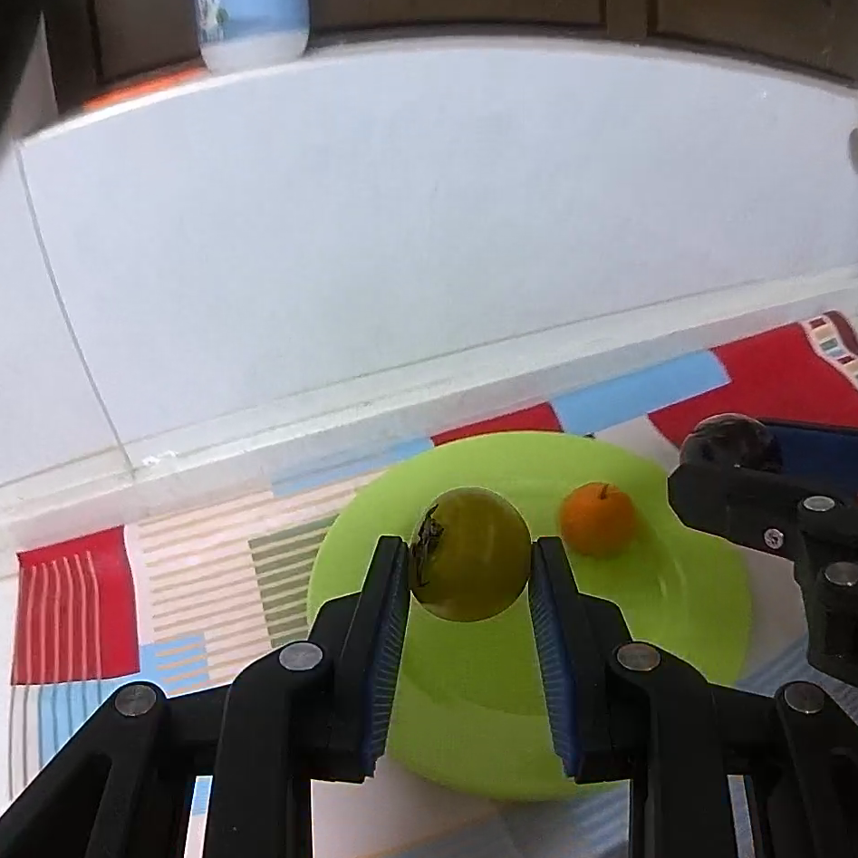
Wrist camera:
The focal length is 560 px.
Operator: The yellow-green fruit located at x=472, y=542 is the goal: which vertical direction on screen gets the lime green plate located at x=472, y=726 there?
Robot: up
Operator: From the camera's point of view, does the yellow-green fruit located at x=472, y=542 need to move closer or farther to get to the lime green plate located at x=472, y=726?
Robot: farther
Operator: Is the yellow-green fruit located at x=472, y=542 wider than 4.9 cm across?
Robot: no
